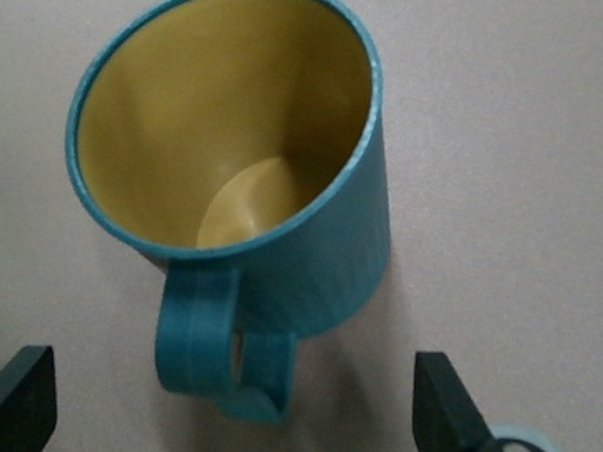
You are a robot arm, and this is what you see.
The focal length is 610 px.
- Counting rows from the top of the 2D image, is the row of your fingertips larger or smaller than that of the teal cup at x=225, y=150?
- larger
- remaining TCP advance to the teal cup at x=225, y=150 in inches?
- about 3.1 in
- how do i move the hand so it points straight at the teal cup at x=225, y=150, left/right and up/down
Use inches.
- 0.3 in to the left; 2.2 in up
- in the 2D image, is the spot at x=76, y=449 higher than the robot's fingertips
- no
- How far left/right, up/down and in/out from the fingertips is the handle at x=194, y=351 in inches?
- 0.3 in to the left; 0.8 in up; 1.1 in back
